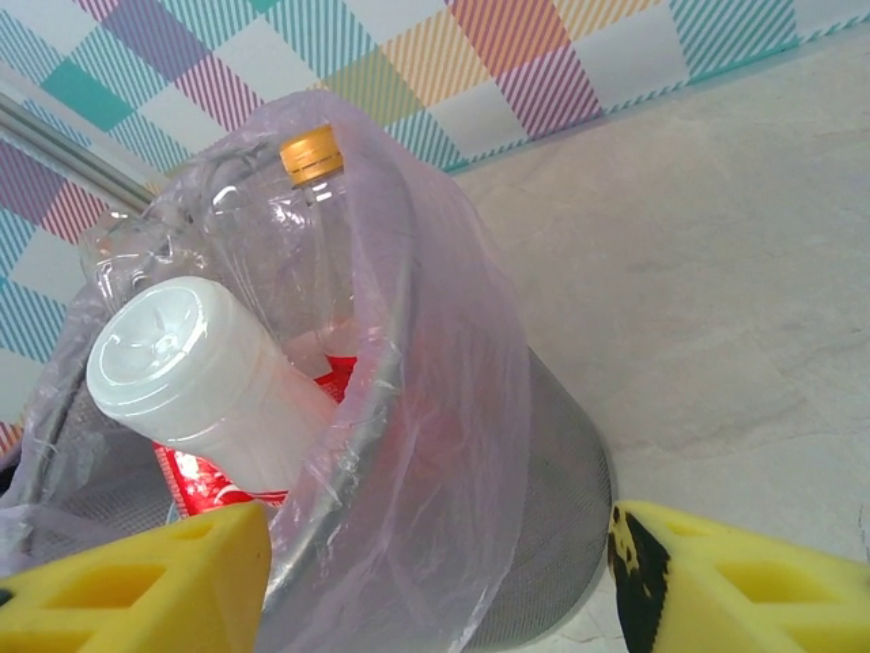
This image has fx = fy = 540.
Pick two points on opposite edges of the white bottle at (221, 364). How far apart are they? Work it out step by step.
True span ≈ 5.2 cm
Edge pixels: (176, 448), (250, 314)
Span in the image = √((250 − 176)² + (448 − 314)²) = 153 px
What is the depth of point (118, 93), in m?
0.67
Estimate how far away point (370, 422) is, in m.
0.15
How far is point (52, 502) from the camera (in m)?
0.28
